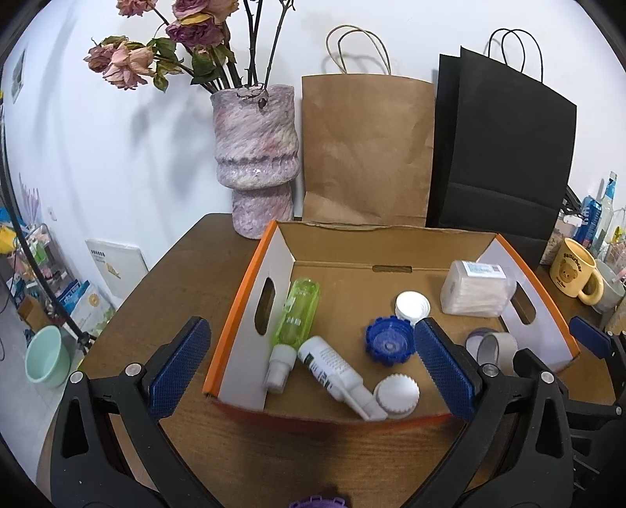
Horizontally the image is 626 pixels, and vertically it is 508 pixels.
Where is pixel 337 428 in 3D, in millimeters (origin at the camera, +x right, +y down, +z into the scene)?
(16, 114, 120)

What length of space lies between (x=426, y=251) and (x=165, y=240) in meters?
0.628

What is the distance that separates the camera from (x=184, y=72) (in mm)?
228

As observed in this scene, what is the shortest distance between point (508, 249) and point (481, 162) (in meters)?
0.125

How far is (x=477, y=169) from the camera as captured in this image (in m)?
0.261

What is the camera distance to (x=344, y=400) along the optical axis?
157 millimetres

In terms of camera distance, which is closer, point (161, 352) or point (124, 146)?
point (161, 352)

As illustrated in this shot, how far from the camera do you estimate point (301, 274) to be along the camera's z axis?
1.032 feet

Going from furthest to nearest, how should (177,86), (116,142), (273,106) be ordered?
(116,142) > (177,86) > (273,106)

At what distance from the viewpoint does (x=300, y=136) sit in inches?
14.35

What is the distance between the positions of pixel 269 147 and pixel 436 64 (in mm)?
311

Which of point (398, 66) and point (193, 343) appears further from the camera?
point (398, 66)

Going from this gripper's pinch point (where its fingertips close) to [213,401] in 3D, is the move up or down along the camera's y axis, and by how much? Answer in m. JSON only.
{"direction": "down", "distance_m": 0.057}

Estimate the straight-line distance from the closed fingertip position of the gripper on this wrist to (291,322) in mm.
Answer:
91

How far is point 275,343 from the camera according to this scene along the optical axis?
0.201 meters

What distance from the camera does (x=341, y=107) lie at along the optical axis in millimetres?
308

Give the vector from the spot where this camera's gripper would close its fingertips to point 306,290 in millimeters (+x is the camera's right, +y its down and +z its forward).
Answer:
(-5, 10, 121)

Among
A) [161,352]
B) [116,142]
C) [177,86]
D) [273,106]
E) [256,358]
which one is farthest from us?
[116,142]

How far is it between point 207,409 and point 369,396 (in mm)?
140

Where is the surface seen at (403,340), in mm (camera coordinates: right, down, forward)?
(87, 89, 207)

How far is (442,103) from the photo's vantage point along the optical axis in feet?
0.883

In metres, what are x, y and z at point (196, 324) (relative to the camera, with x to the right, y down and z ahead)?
(-0.050, 0.033, 0.093)

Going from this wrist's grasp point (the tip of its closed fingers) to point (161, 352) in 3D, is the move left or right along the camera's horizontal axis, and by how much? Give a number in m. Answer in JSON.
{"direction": "left", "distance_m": 0.054}

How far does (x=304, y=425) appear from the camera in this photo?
120mm

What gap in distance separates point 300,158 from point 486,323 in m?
0.373

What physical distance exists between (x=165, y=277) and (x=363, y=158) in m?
0.340

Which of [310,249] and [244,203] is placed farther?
[244,203]
